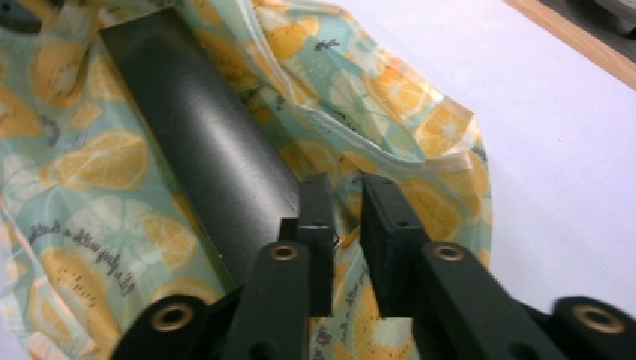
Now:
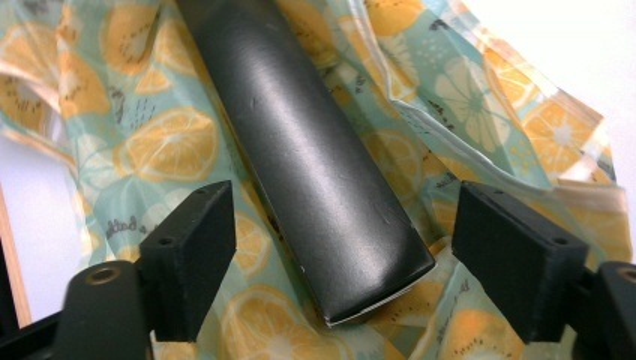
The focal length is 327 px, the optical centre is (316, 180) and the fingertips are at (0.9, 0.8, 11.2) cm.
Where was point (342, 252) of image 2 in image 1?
[256, 238]
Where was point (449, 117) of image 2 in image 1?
[351, 122]
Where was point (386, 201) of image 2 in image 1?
[293, 191]
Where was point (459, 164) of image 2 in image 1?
[359, 155]
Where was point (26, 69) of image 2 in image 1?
out of view
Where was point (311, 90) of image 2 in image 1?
[225, 105]
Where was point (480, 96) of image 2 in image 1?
[360, 100]
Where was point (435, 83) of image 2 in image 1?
[330, 94]
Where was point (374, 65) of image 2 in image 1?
[278, 80]
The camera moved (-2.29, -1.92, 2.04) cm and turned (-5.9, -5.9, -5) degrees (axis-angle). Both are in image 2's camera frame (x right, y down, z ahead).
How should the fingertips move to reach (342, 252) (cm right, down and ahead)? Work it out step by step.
Same point in image 1: (256, 238)
Lens distortion: small
With the camera's turn undone = (256, 238) rotated by (5.9, 5.9, 5) degrees = (288, 199)
Disparity in x = 288 - 342 = -54 px
Pixels from centre = 288 - 316 = -28 px
Depth = (focal length * move right - pixels from centre * move ahead) / disparity = (327 * (-2.29) - (-28) * 2.04) / (-54) = (-748.83 - (-57.12)) / (-54) = -691.71 / (-54) = 12.8 cm
Right of the camera = (x - centre x) * depth / focal length = (342 - 316) * 12.8 / 327 = 1.0 cm
Down from the camera = (y - centre y) * depth / focal length = (252 - 180) * 12.8 / 327 = 2.8 cm
Offset = (right, down, depth) - fingertips = (1.0, 2.8, 12.8) - (0.9, 0.8, 11.2) = (0.1, 2.0, 1.6) cm
Between the fingers? no
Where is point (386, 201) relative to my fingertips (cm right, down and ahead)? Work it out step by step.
Same point in image 1: (293, 191)
Lens distortion: small
With the camera's turn undone = (293, 191) rotated by (5.9, 5.9, 5) degrees = (327, 157)
Disparity in x = 327 - 386 = -59 px
Pixels from centre = 327 - 316 = 11 px
Depth = (focal length * move right - pixels from centre * move ahead) / disparity = (327 * (-2.29) - 11 * 2.04) / (-59) = (-748.83 - 22.44) / (-59) = -771.27 / (-59) = 13.1 cm
Right of the camera = (x - centre x) * depth / focal length = (386 - 316) * 13.1 / 327 = 2.8 cm
Down from the camera = (y - centre y) * depth / focal length = (201 - 180) * 13.1 / 327 = 0.8 cm
Offset = (right, down, depth) - fingertips = (2.8, 0.8, 13.1) - (0.9, 0.8, 11.2) = (1.9, 0.0, 1.9) cm
Between the fingers? no
